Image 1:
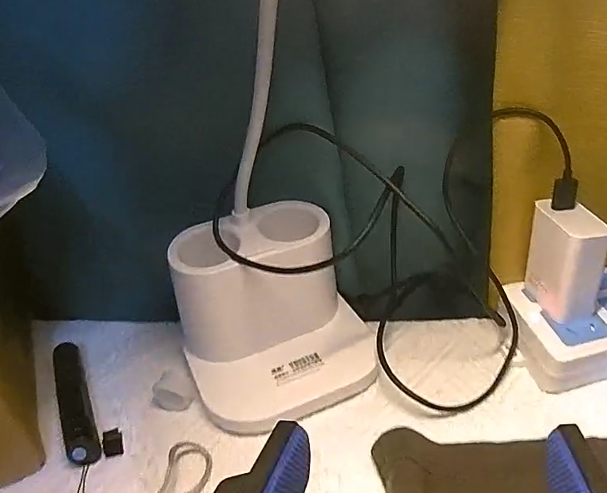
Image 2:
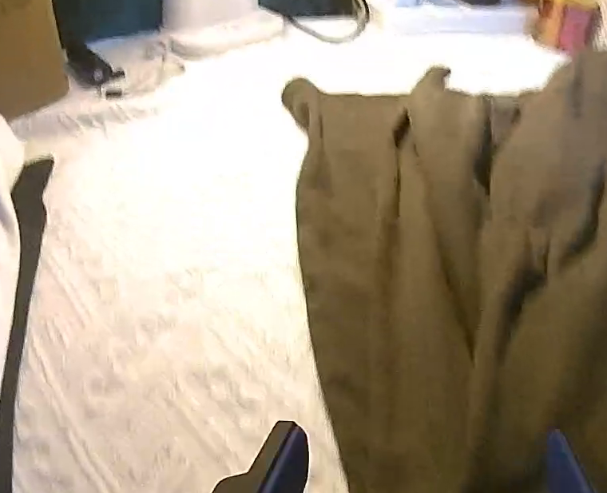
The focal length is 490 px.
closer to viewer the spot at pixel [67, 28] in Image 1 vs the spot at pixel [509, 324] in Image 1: spot at pixel [67, 28] in Image 1
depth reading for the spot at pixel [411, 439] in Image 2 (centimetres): 15.0
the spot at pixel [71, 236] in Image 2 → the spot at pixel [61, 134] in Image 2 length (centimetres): 11.3
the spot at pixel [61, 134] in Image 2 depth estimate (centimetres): 30.6
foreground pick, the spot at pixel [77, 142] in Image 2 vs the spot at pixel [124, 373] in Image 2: spot at pixel [124, 373] in Image 2
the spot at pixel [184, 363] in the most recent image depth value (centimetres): 18.1
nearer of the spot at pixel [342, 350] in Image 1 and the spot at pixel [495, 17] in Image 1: spot at pixel [495, 17] in Image 1
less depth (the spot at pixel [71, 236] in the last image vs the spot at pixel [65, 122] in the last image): spot at pixel [71, 236] in the last image
